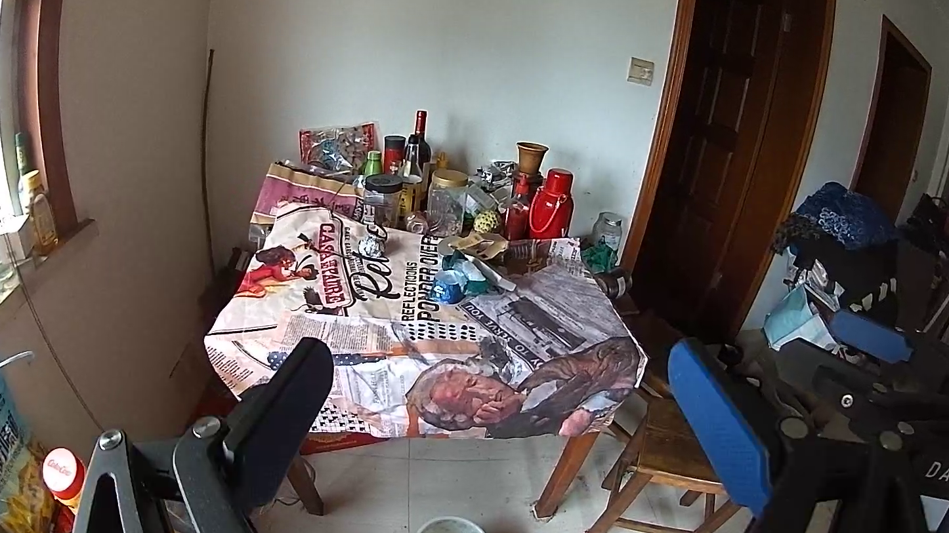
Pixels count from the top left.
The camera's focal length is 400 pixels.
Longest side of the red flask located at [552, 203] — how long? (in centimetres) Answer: about 16.8 centimetres
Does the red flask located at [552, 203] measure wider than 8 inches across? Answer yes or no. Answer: no
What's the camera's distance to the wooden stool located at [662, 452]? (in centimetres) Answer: about 77.5 centimetres
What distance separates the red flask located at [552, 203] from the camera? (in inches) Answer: about 38.1 inches
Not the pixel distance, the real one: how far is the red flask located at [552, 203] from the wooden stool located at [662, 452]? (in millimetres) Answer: about 657 millimetres
